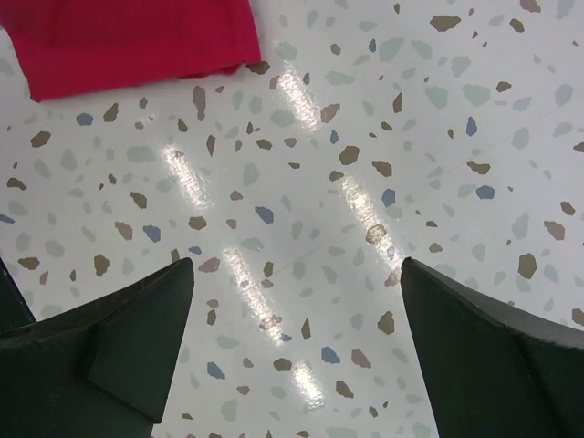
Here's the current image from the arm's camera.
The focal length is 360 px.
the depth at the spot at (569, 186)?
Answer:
It's roughly 297 mm from the lens.
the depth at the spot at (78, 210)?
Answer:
It's roughly 324 mm from the lens.
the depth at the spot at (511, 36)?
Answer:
It's roughly 299 mm from the lens.
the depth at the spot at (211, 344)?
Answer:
It's roughly 318 mm from the lens.
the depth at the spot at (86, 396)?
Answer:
It's roughly 75 mm from the lens.
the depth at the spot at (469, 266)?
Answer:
It's roughly 303 mm from the lens.
